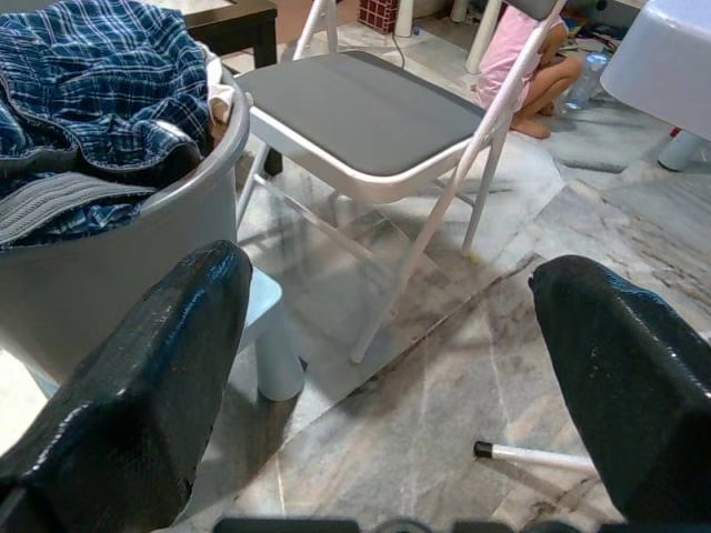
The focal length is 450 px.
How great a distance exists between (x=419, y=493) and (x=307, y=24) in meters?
0.890

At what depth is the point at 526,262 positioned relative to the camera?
1.127 m

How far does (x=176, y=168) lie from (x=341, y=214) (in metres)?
0.842

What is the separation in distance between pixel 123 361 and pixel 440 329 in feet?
3.102

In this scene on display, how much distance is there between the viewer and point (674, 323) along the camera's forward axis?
7.0cm

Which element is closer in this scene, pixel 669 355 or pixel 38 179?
pixel 669 355

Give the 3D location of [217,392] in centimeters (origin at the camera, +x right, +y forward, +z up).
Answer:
(-2.6, 8.4, -2.4)

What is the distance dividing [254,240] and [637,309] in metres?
1.048

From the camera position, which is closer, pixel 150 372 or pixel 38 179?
pixel 150 372

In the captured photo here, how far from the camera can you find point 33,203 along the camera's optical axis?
0.871ft

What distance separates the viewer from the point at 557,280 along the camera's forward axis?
0.306ft

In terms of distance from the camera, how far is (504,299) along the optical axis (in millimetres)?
1043

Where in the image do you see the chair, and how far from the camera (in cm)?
[523,62], 68.1 cm

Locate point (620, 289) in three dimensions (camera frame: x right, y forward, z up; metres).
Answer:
(0.046, 0.078, -0.005)

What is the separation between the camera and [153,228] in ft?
1.070

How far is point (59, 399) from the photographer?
59mm

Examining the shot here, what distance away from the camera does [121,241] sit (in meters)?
0.314

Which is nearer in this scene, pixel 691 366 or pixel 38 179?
pixel 691 366
